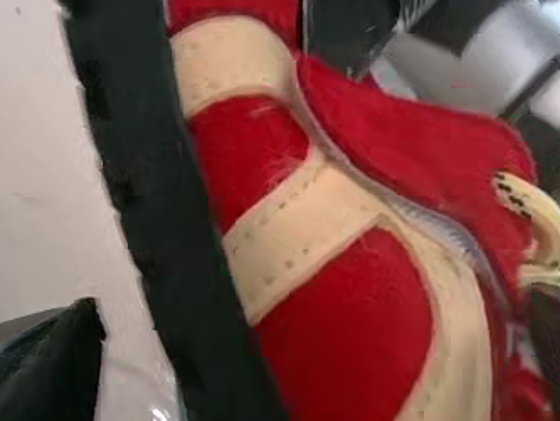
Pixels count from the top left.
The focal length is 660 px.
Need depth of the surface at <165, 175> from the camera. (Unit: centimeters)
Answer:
8.7
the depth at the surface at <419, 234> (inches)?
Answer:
3.8
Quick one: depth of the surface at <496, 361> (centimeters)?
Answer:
9.1
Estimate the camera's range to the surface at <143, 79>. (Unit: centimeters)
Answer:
8.8
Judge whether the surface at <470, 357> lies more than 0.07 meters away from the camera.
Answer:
Yep
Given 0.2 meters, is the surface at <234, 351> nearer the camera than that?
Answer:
Yep
